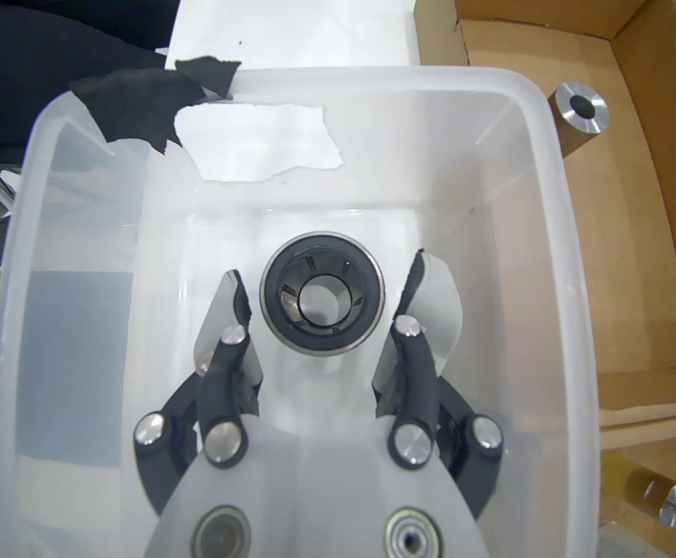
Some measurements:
range to the spot at (139, 64) ... 31 cm.
line length the spot at (359, 509) to the spot at (139, 64) ... 49 cm.
distance from camera to the spot at (452, 238) ... 14 cm.
farther from lens, the spot at (359, 509) or the spot at (484, 240) ... The spot at (484, 240).
measured distance the spot at (329, 343) to the spot at (452, 238) ... 10 cm.
3D distance between the spot at (86, 156) and the spot at (484, 240) ... 18 cm.
